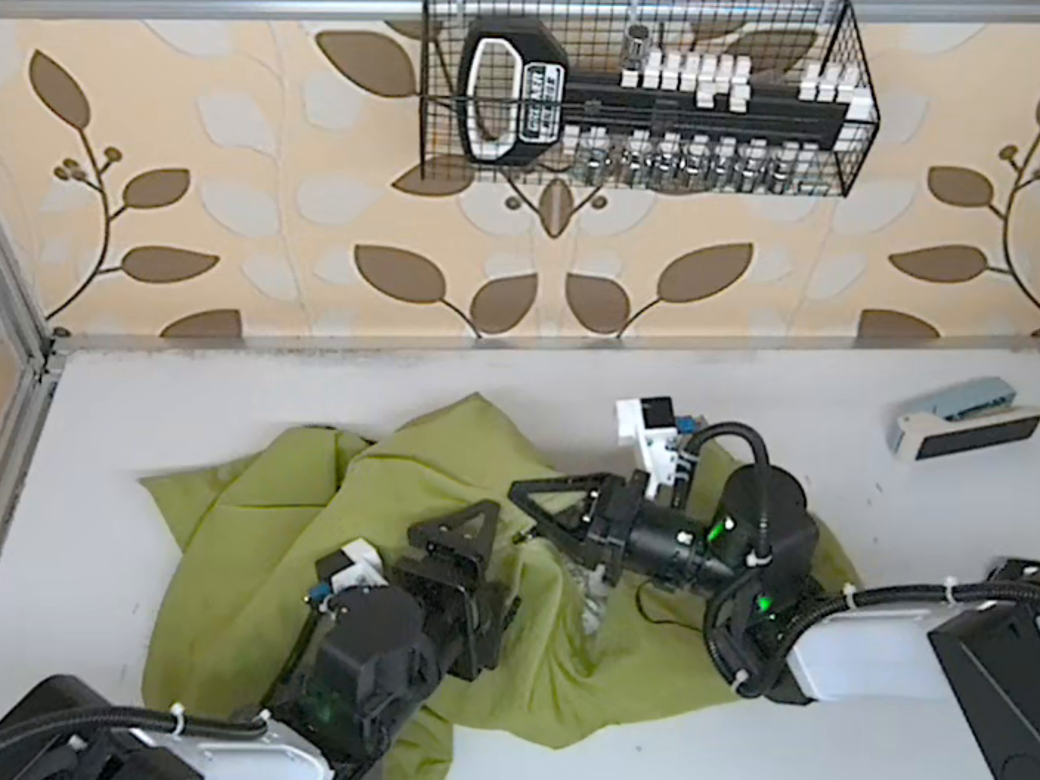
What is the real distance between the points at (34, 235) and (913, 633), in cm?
96.7
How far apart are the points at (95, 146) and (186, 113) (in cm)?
10.5
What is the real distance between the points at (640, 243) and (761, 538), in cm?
51.7
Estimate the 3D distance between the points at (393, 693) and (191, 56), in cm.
62.9
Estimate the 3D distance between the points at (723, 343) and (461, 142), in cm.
47.6
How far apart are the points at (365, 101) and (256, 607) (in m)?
0.481
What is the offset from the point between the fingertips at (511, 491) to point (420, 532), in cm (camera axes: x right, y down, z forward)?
-7.0, 2.9, -4.7
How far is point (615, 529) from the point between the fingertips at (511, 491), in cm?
10.7
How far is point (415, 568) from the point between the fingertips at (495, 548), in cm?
10.8
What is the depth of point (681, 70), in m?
0.831
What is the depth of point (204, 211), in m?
1.128
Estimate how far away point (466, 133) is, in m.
0.877
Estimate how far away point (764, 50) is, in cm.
96.0
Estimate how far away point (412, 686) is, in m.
0.721
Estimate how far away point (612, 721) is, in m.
0.930
